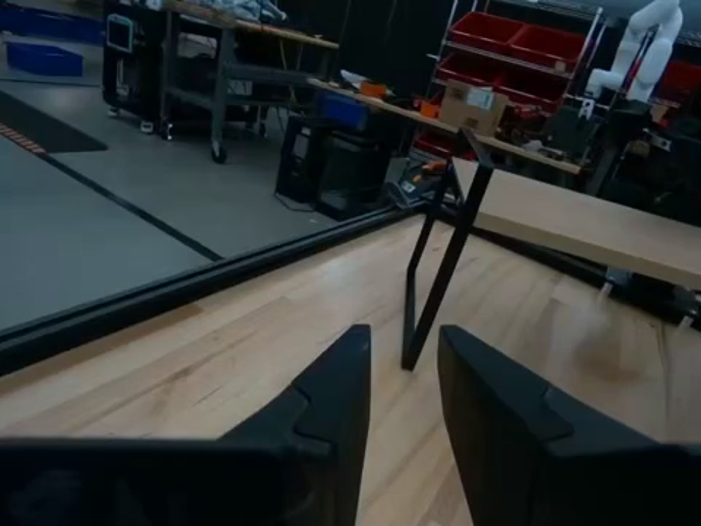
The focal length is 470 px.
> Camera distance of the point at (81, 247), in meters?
Around 2.09 metres.
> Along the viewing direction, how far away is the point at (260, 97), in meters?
Approximately 3.78 metres.
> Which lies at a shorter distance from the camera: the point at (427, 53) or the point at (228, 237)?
The point at (228, 237) is the nearer one.
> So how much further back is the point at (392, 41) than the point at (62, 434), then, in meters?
The gap is 4.11 metres.
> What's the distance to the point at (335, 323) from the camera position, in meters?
I'd estimate 0.43 metres.
